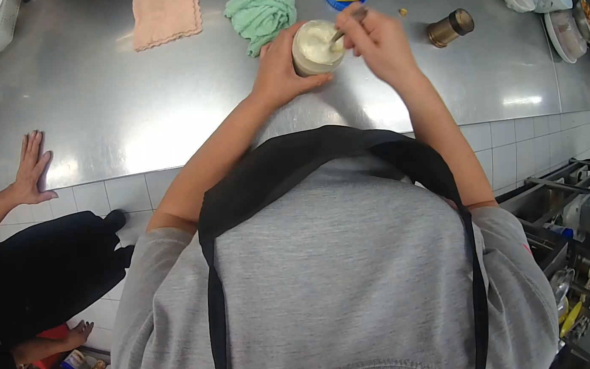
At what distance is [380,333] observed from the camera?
0.450ft

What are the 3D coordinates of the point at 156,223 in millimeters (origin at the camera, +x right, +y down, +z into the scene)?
(-166, 49, 280)

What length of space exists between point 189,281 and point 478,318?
0.20 meters

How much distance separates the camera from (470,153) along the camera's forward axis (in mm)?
267

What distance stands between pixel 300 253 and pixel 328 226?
0.03 m

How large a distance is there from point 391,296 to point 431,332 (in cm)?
3.8

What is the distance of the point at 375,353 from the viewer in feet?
0.42

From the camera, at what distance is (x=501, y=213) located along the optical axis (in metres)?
0.23

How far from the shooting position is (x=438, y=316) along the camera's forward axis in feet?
0.44

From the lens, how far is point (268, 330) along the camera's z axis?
140 millimetres

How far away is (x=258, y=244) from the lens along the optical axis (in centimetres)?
16.7

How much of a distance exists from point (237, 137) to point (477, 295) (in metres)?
0.32

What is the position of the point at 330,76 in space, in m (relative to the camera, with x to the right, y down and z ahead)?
(0.052, -0.155, 0.351)

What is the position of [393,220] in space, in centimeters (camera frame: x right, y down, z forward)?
(7.0, 2.7, 17.6)

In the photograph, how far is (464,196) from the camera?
10.01 inches

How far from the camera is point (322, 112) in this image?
1.329 feet
